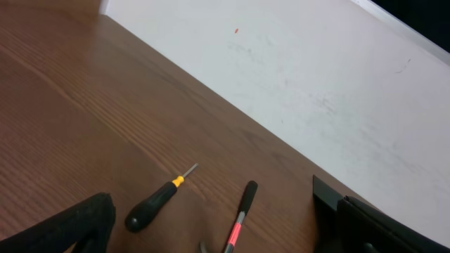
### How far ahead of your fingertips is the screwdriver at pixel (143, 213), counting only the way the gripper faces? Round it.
10 centimeters from the fingertips.

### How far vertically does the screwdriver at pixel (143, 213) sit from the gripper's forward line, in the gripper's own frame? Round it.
Should be 12 centimeters down.

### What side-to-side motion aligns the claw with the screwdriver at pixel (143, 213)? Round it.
9 centimeters to the left or so.

